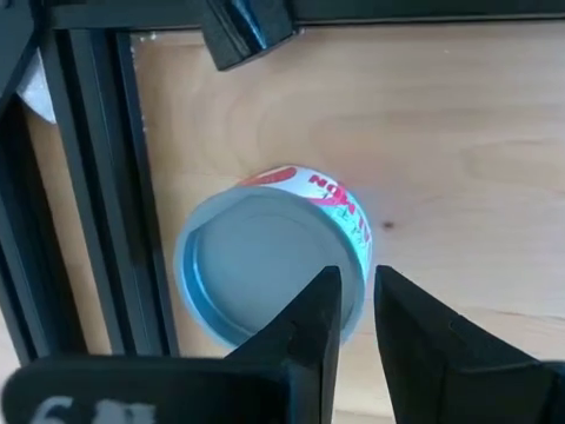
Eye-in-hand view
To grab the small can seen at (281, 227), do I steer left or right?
left
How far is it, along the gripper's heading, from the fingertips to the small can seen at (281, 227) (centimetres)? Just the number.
1.4
